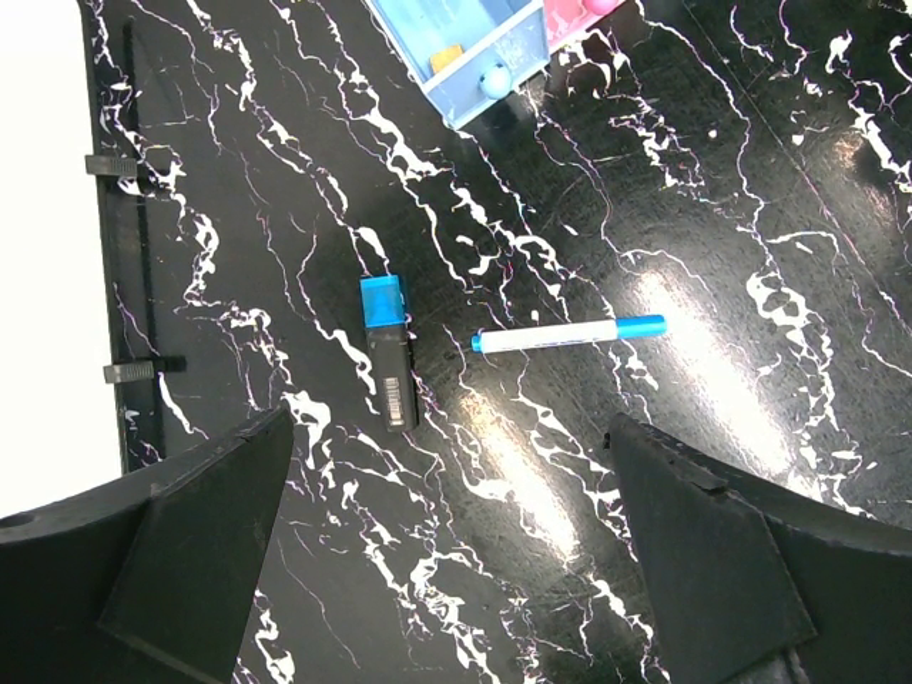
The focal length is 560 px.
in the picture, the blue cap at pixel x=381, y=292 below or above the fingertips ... above
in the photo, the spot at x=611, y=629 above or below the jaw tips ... below
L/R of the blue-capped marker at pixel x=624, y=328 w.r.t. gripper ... right
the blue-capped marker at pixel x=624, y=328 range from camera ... 35 cm
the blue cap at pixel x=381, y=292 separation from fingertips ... 23 cm
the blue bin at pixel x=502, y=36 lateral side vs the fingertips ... right
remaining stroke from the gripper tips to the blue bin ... 22 cm
